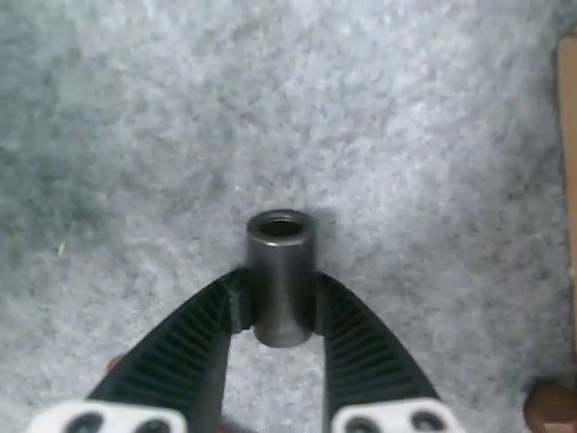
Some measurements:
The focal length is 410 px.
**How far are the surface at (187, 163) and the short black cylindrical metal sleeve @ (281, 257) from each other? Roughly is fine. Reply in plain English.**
The distance of the surface at (187, 163) from the short black cylindrical metal sleeve @ (281, 257) is about 3 cm.

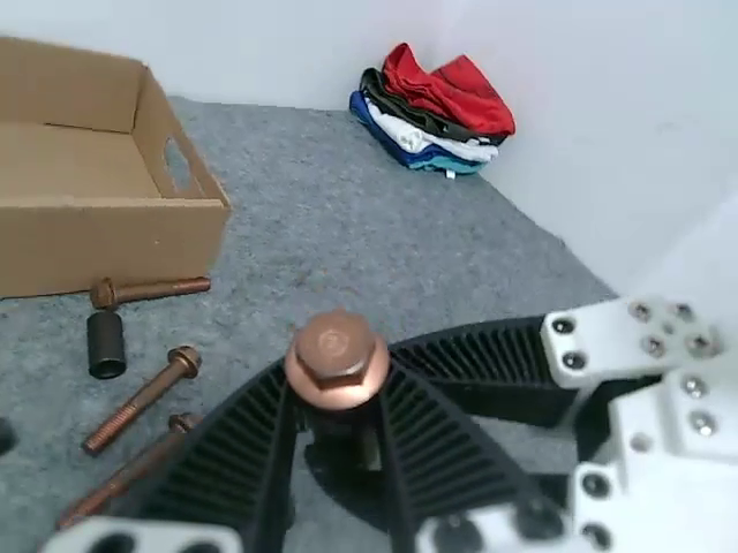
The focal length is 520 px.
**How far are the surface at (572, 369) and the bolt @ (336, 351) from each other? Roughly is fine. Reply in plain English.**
The distance of the surface at (572, 369) from the bolt @ (336, 351) is about 6 cm.

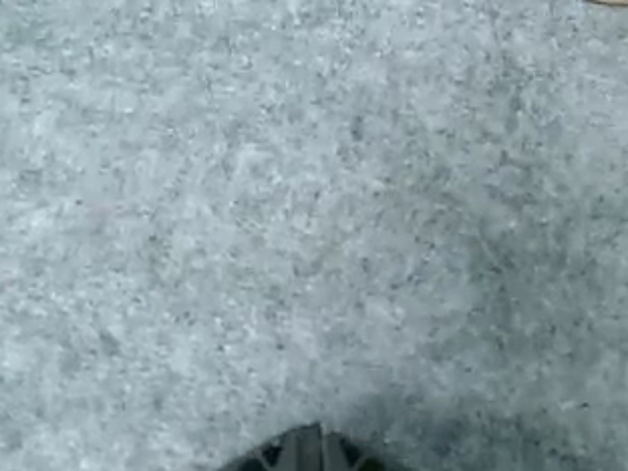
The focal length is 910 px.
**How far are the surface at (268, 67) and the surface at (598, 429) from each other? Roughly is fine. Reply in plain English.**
The distance of the surface at (268, 67) from the surface at (598, 429) is about 10 cm.

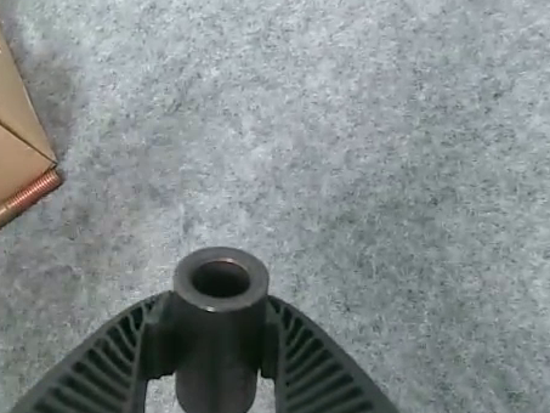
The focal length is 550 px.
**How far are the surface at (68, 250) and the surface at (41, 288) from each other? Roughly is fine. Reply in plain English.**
The distance of the surface at (68, 250) from the surface at (41, 288) is about 2 cm.

